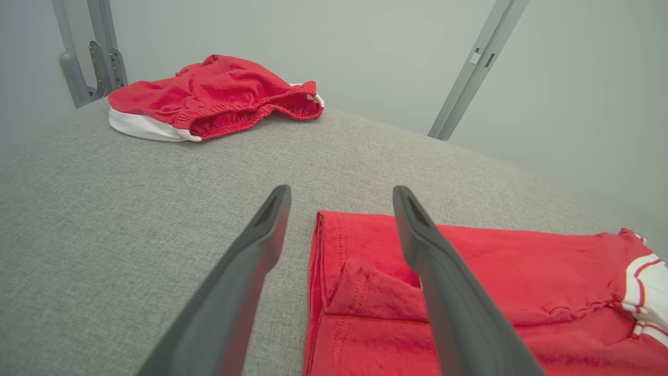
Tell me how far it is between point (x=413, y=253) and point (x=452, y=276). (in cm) 1.6 cm
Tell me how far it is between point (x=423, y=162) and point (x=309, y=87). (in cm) 18.7 cm
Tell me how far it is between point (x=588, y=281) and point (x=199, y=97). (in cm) 44.9 cm
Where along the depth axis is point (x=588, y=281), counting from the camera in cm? 22.4 cm
